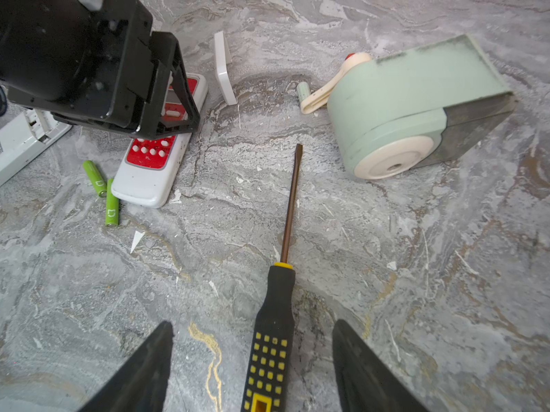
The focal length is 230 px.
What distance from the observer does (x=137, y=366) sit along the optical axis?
6.6 centimetres

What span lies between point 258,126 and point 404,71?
4.57 inches

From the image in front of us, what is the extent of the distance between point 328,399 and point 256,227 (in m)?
0.12

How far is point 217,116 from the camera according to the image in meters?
0.22

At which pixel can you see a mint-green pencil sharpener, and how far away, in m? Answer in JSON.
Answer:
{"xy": [412, 107], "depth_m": 0.141}

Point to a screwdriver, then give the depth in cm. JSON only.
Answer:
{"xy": [278, 296], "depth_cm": 15.4}

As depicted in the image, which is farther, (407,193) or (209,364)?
(407,193)

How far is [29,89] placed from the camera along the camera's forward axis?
10.6 centimetres

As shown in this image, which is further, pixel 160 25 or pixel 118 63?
pixel 160 25

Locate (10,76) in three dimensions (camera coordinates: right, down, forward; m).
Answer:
(-0.128, -0.059, 0.097)

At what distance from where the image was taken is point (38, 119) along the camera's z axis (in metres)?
0.23

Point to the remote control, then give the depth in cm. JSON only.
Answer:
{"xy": [151, 171], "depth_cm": 19.3}

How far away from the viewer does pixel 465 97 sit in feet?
0.46

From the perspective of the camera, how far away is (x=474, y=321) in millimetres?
158

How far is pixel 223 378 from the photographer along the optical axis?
6.26 inches

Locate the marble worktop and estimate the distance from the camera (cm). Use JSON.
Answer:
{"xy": [438, 267], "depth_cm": 16.9}

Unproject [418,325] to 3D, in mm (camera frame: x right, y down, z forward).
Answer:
(90, 71, 160)

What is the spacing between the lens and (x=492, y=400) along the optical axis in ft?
0.48

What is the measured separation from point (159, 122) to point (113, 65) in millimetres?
41

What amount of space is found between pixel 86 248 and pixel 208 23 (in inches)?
10.55

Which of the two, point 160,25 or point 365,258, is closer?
point 365,258
